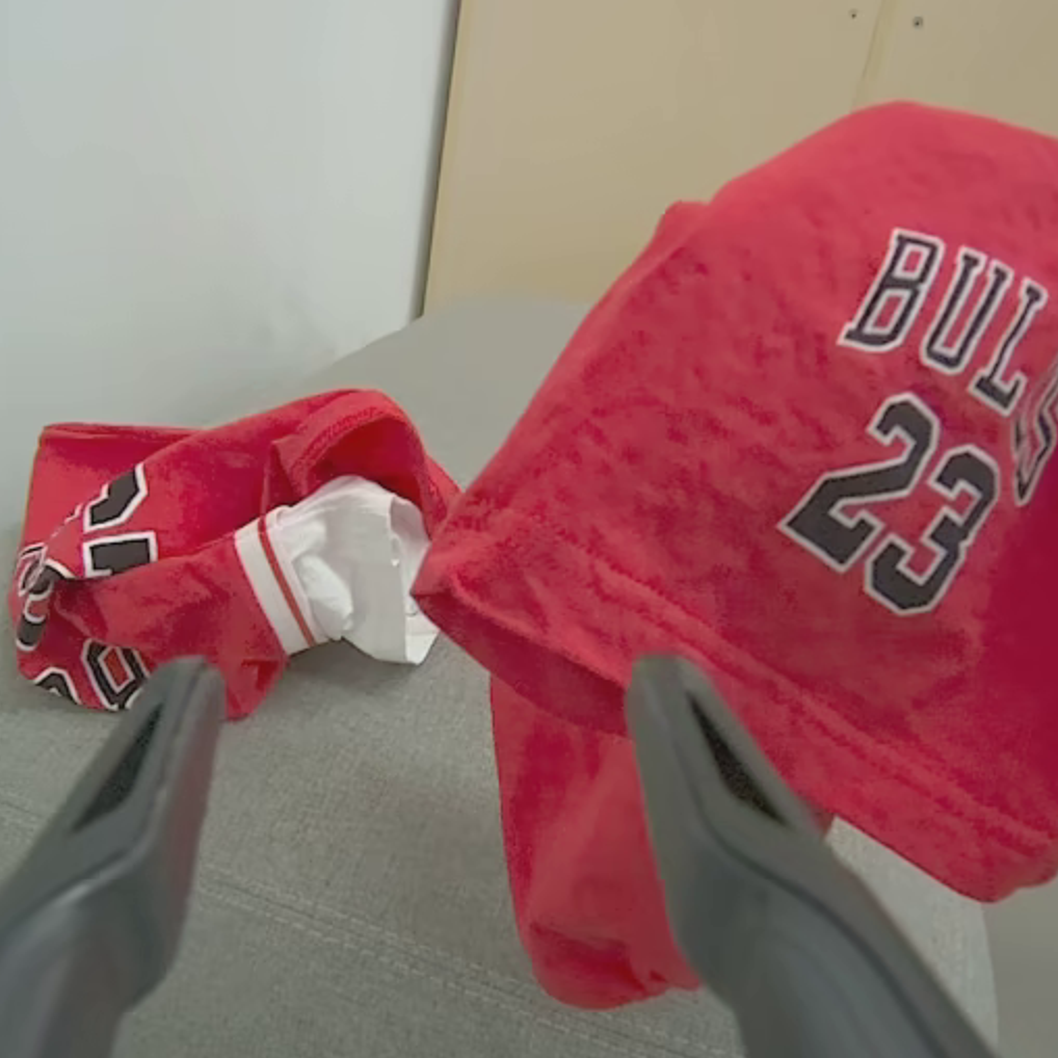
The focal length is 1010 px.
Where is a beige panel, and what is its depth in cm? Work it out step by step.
Position in the image: (693, 23)
Endpoints: (458, 35), (862, 85)
Span in pixels = √((862 - 458)² + (85 - 35)²) = 407 px
Physical span ≈ 55.3 cm
Depth = focal length × physical span / span in pixels = 1010 × 55.3 / 407 = 137.2 cm
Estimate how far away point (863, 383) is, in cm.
18.0
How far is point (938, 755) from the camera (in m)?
0.20
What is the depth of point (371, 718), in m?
0.43
